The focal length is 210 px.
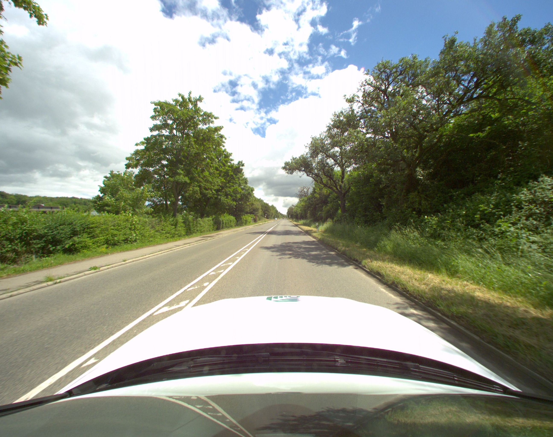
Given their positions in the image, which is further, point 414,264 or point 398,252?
point 398,252

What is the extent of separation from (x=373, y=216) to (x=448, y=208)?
19.7 ft

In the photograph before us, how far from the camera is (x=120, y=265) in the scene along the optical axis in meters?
7.99

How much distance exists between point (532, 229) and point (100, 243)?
18133 mm

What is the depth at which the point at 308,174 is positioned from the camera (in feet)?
76.7

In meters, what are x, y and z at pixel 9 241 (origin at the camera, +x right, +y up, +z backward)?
(-10.06, -0.87, -7.67)

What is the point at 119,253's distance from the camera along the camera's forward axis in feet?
34.2

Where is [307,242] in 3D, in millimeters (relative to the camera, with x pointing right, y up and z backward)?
(1686, -1568, -13079)

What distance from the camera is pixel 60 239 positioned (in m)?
9.31

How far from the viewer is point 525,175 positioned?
7.80m

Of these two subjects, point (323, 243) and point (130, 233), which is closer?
point (323, 243)

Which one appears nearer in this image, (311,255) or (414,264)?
(414,264)

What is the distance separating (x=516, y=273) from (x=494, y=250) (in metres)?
2.14

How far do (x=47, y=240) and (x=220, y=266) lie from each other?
27.7ft

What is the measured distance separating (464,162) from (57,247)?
2027 centimetres

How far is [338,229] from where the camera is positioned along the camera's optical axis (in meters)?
16.1

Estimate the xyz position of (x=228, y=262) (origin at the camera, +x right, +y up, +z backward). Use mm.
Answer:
(-1824, -1578, -7311)

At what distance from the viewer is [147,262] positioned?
817 cm

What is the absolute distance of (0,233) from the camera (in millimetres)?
7364

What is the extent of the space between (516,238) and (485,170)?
835 cm

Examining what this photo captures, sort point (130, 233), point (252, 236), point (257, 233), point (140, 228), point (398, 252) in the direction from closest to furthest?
1. point (398, 252)
2. point (130, 233)
3. point (140, 228)
4. point (252, 236)
5. point (257, 233)

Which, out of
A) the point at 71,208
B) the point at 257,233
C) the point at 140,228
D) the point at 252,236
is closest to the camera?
the point at 71,208

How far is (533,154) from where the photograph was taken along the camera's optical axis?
790 cm
